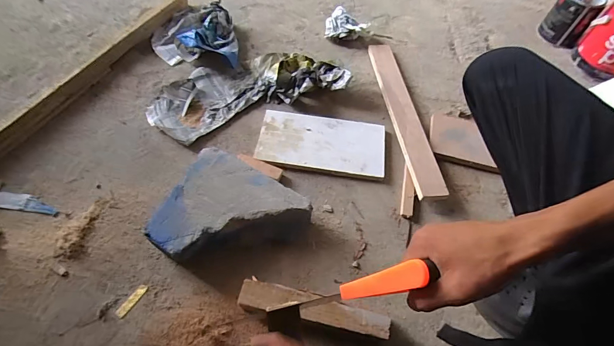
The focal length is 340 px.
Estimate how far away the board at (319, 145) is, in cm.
74.1
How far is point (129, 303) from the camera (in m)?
0.561
